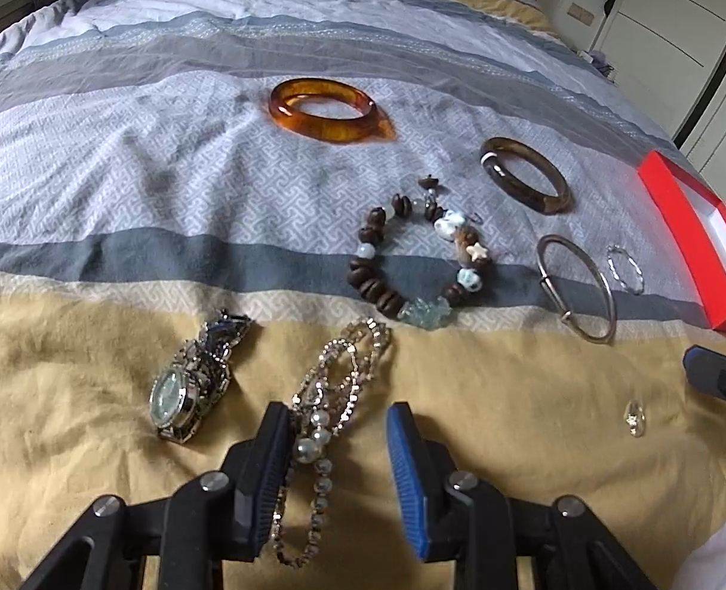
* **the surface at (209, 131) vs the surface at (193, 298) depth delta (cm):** 5.7
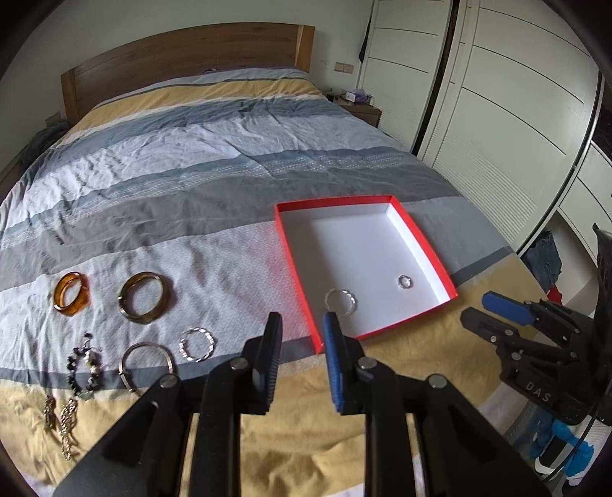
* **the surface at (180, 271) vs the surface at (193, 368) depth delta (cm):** 7.0
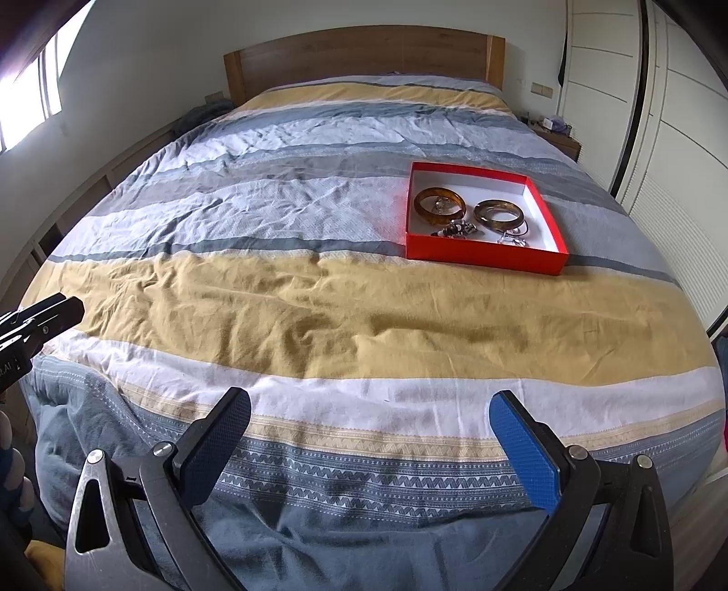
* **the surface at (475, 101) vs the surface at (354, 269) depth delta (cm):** 74.2
